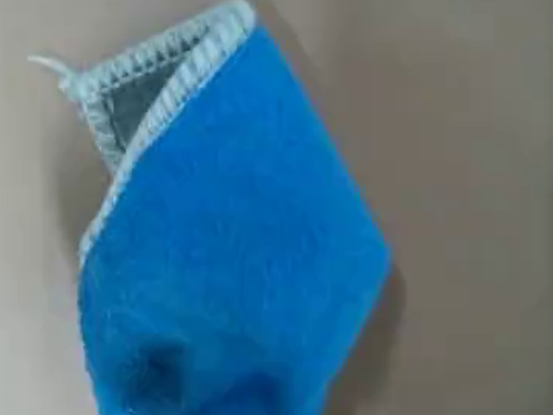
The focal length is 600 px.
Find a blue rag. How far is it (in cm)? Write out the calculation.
Location: (237, 255)
Endpoints: (80, 290), (382, 239)
Apparent size = sqrt((382 - 80)^2 + (290 - 239)^2) = 306 px
Actual size: about 7.3 cm
Depth = focal length * actual size / apparent size = 600 * 7.3 / 306 = 14.3 cm
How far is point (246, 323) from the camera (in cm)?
13.9
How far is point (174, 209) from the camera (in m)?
0.138
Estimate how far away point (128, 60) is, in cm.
13.5
